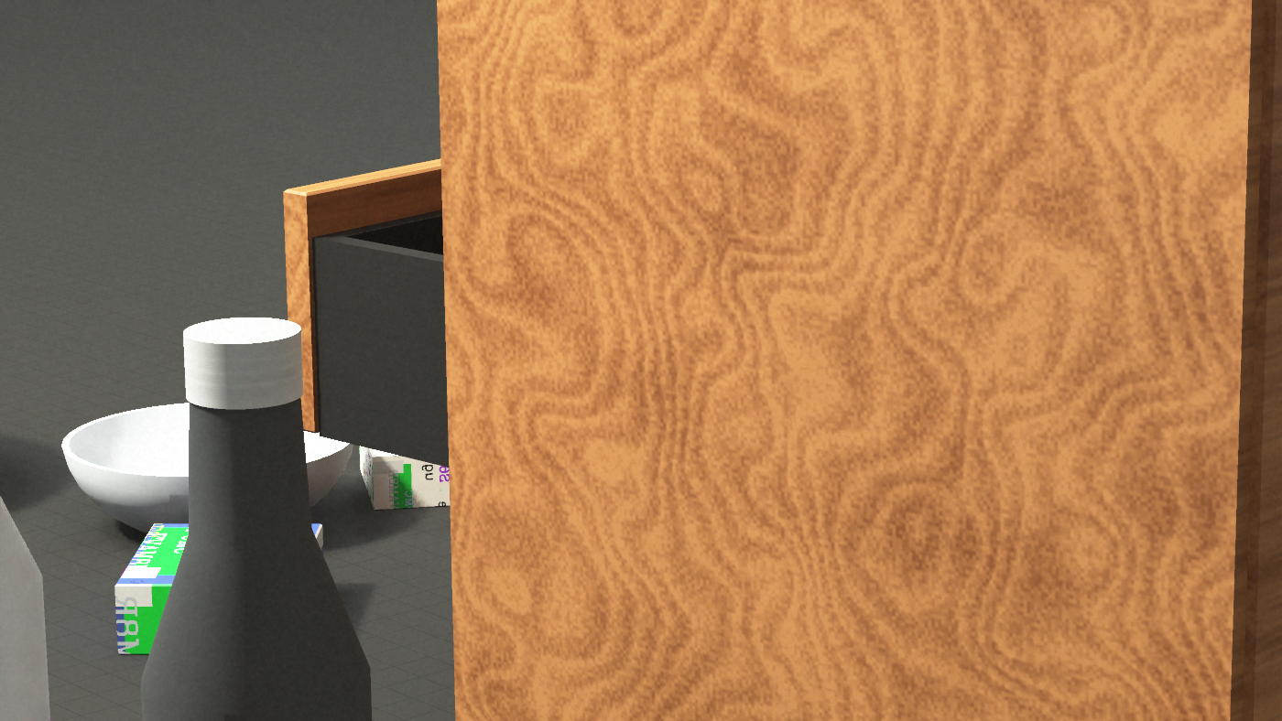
<question>I need to know which of the surface at (254,604) and the surface at (818,203) is farther from the camera.</question>
<answer>surface at (818,203)</answer>
<question>For this image, determine the depth of the surface at (92,501). Use centimetres. A rough figure will do. Number only.</question>
<answer>157</answer>
<question>Along the optical axis, what's the offset from the surface at (414,173) to the surface at (72,510) in centimetres? A rough figure will do. Number only.</question>
<answer>31</answer>
<question>Judge whether the surface at (374,687) lies more than 200 centimeters away from the camera.</question>
<answer>No</answer>
<question>Give me the range from the camera to the surface at (689,451). Use centimetres. A rough figure will do. Number only.</question>
<answer>107</answer>
